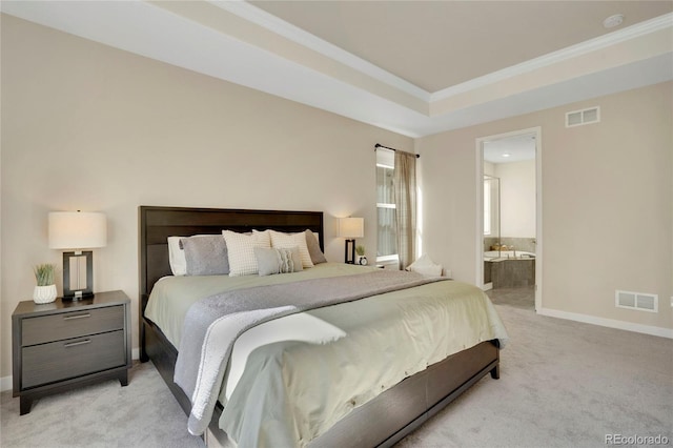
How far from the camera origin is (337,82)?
11.4 feet

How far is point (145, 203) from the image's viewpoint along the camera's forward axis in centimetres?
298

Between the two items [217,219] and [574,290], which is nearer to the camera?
[217,219]

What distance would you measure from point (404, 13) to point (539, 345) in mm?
3261

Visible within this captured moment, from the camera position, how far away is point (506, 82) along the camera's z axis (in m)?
3.90

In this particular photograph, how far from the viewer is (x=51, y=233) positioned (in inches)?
91.4

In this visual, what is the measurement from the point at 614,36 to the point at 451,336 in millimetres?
3310

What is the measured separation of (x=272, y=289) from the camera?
7.14 feet

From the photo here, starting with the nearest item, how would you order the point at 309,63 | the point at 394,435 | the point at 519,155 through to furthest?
the point at 394,435 < the point at 309,63 < the point at 519,155

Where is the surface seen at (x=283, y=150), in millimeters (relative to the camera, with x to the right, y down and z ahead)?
(-637, -876, 3971)

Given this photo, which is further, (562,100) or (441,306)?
(562,100)

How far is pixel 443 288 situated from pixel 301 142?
2.65 metres

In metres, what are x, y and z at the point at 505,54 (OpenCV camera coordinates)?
(1.78, -1.79, 3.50)

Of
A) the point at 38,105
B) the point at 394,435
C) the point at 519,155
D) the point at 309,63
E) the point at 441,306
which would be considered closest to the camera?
the point at 394,435

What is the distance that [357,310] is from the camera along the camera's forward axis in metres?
1.73

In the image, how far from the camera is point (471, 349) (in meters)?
2.23

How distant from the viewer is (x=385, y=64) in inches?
146

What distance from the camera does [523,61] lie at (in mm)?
3662

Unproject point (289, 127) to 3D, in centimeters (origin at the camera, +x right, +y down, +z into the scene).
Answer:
(-57, -117, 403)

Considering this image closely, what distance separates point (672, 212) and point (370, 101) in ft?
11.3

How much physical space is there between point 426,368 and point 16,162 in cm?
317

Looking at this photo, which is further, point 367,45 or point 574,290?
point 574,290

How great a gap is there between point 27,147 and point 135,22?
4.03 feet
